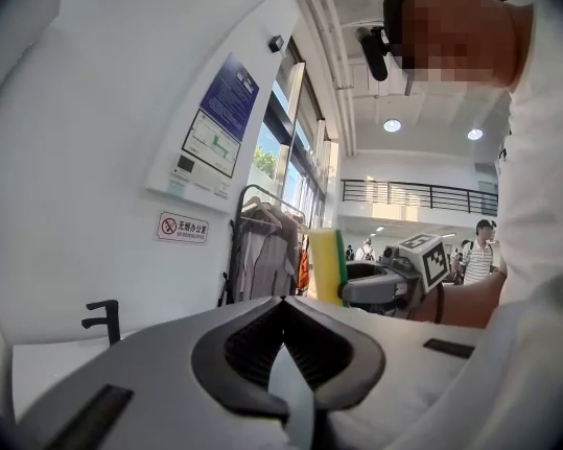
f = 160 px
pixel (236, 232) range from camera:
871 mm
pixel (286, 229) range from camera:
1045 mm
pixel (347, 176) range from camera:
4870 mm
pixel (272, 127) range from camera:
1734 mm
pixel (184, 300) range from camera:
642 mm
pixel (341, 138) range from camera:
4340 mm
